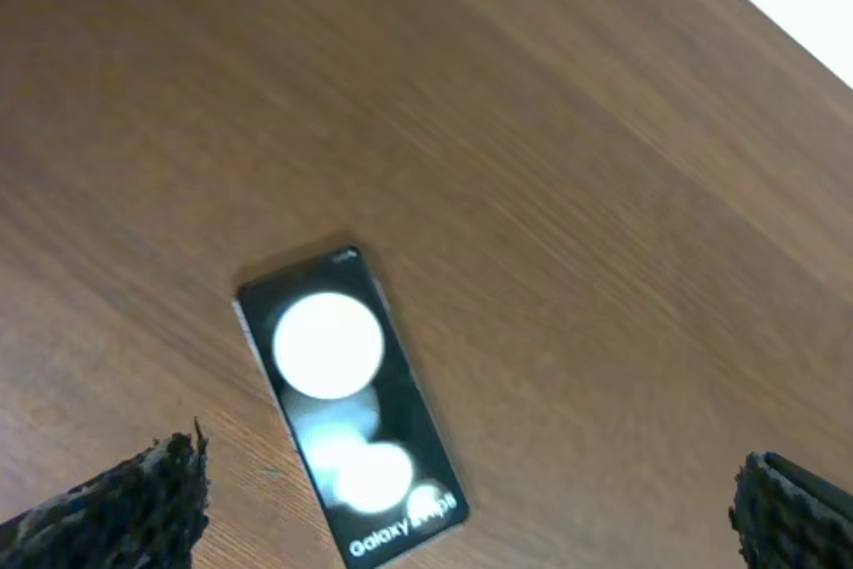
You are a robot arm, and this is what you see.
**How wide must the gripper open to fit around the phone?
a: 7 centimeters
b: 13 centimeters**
a

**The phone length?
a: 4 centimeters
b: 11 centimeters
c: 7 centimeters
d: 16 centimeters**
d

